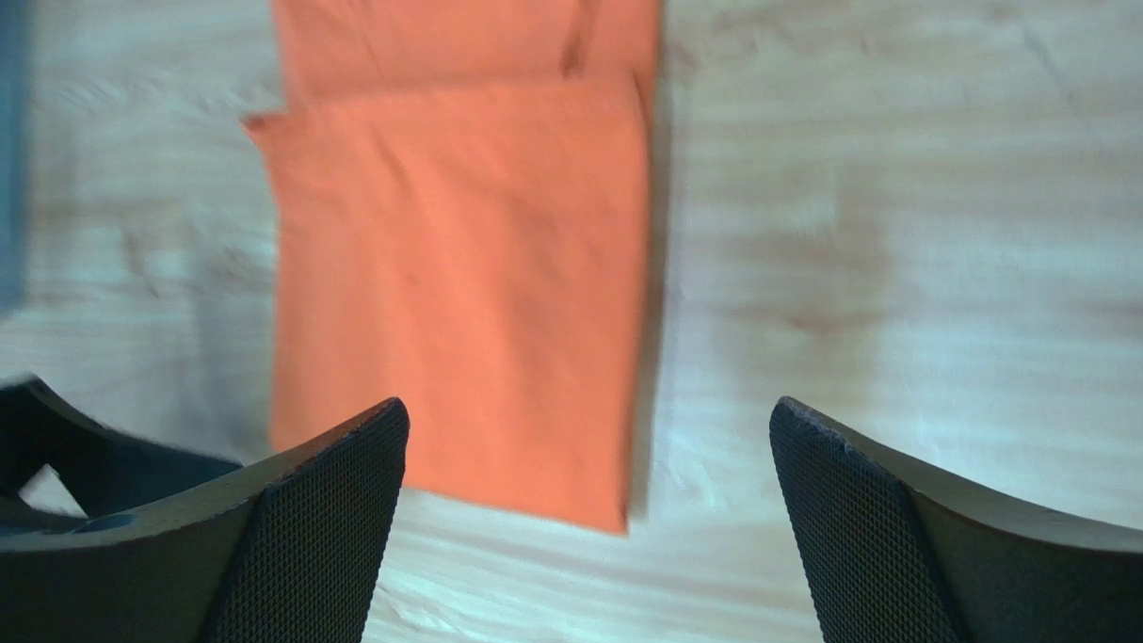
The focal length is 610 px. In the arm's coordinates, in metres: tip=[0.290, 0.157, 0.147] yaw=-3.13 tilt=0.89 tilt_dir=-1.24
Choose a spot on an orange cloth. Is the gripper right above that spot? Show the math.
Orange cloth: pixel (458, 158)
Going straight down, the gripper lands at: (701, 361)
Offset right in the picture ≈ -0.117 m
Offset up in the picture ≈ 0.096 m
Picture right, in the arm's axes = (cos(yaw), sin(yaw)) = (cos(-3.13), sin(-3.13)) = (-1.000, -0.012)
Picture up, in the arm's axes = (-sin(yaw), cos(yaw)) = (0.012, -1.000)
Move = offset right * picture right + offset up * picture up = -0.117 * (-1.000, -0.012) + 0.096 * (0.012, -1.000) = (0.118, -0.095) m
Target = tip + move = (0.290, 0.157) + (0.118, -0.095) = (0.408, 0.062) m
Length of the move = sqrt(0.118^2 + (-0.095)^2) = 0.151 m
Lined up (within 0.02 m)? 0.151 >= 0.02, so no
